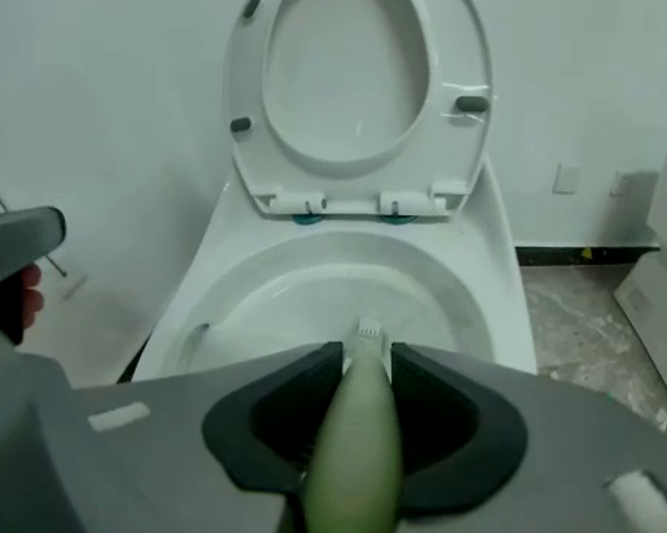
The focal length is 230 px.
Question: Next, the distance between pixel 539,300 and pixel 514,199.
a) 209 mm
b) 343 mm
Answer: b

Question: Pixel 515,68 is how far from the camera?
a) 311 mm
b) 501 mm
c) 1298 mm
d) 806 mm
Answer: a

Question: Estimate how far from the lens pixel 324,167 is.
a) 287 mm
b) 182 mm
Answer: a

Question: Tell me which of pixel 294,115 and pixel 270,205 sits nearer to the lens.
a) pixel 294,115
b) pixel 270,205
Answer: a

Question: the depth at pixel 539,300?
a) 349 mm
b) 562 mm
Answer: b

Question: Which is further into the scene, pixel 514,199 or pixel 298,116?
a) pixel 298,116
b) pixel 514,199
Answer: b

